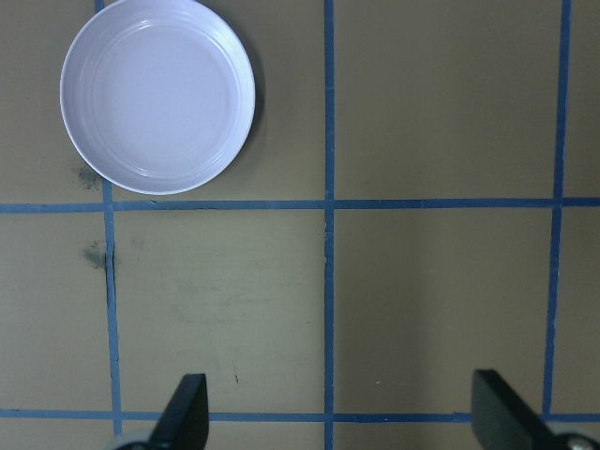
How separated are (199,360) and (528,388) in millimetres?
363

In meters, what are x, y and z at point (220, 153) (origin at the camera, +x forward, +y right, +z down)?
(0.454, -0.088, -0.072)

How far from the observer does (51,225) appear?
473 millimetres

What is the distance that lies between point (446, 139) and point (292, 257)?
20.5cm

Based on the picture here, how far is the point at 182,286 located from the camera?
47.5 centimetres

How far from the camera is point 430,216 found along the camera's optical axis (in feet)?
1.510

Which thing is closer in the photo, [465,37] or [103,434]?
[465,37]

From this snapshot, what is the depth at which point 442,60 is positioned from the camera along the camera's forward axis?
1.464 feet

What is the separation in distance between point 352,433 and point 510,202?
1.001 feet

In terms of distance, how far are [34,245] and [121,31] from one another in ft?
0.817

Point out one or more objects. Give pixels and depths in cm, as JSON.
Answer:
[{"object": "lavender plate", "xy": [157, 93], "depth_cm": 45.5}]

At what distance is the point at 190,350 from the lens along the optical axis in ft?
1.577

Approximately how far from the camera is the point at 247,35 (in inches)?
17.71

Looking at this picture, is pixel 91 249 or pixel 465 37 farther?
pixel 91 249

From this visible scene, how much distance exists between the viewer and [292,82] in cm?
45.3

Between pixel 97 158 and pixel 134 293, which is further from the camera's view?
pixel 134 293

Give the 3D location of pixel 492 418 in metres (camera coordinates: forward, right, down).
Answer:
(0.129, 0.056, 0.059)

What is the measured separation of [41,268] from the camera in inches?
18.82
